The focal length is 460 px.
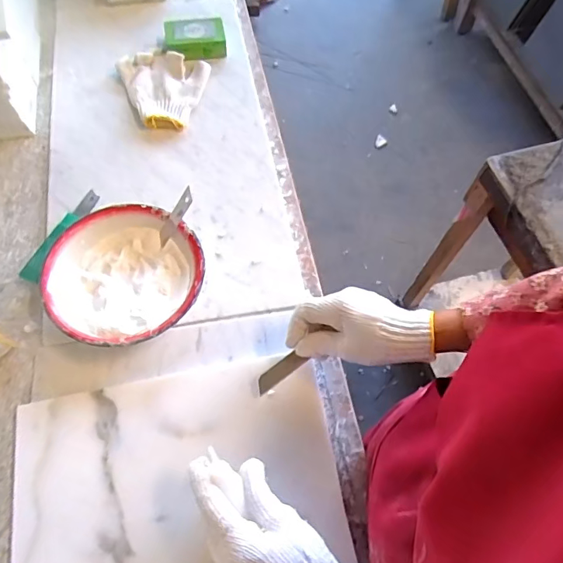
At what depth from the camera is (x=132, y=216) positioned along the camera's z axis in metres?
0.55

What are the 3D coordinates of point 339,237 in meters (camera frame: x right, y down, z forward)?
(0.213, -0.160, 1.689)

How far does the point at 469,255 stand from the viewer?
154.3cm

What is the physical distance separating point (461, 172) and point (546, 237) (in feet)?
3.75

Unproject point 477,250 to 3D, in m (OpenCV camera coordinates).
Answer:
(0.656, -0.103, 1.538)

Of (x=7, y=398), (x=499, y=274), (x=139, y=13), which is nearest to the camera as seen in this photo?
(x=7, y=398)

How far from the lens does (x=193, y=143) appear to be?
66.3cm

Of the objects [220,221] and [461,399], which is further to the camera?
[220,221]

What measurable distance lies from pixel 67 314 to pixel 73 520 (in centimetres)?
19.8

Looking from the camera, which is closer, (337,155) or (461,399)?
(461,399)

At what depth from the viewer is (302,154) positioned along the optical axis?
1.80 meters

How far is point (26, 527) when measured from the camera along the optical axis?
0.43 metres

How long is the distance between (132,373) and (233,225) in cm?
22.4

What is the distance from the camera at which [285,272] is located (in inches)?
22.92

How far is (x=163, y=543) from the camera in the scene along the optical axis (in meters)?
0.42

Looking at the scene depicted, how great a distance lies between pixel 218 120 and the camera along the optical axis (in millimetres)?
688

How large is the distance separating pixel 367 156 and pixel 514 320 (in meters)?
1.65

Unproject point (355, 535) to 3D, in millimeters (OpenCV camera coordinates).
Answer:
(73, 250, 453)

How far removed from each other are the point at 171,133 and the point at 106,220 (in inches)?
7.51

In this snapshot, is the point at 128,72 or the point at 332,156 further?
the point at 332,156

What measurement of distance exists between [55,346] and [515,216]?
686mm

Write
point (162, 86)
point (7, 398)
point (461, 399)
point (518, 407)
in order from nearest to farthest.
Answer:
point (518, 407)
point (461, 399)
point (7, 398)
point (162, 86)

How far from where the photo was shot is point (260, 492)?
0.38 m
